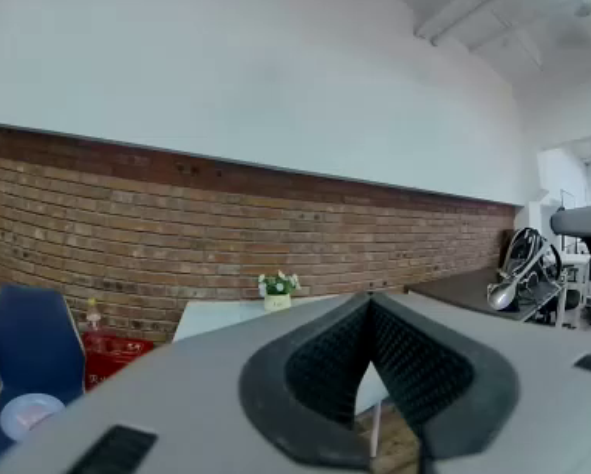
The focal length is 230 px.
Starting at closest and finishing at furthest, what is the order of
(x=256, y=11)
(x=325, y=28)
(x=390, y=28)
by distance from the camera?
(x=256, y=11) < (x=325, y=28) < (x=390, y=28)

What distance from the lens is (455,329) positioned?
7.1cm

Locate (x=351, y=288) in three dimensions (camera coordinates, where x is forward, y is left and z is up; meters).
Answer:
(1.389, -0.324, -0.317)

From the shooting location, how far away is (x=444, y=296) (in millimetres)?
1198

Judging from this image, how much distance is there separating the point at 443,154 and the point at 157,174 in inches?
69.27

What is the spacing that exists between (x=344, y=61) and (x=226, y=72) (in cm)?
67.9

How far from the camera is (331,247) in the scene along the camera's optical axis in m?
1.336

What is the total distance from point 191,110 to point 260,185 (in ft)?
1.584

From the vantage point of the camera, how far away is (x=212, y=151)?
0.998 metres

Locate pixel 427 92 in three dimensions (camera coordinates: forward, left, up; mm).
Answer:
(1280, -926, 1037)

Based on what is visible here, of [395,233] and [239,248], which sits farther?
[395,233]

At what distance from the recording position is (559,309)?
110.2 cm

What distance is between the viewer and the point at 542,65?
1.225 m

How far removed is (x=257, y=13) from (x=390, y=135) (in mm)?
1060

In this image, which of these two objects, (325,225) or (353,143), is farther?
(325,225)

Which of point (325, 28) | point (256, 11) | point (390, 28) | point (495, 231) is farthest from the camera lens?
point (495, 231)

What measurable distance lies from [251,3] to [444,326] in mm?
1569

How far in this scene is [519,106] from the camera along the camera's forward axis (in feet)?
5.459

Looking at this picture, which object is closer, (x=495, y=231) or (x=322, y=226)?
(x=322, y=226)

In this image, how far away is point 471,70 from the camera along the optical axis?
4.636 ft

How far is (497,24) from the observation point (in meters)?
0.990

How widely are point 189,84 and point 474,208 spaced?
89.12 inches

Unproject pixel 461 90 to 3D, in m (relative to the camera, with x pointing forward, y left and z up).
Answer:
(1.383, -1.383, 1.223)
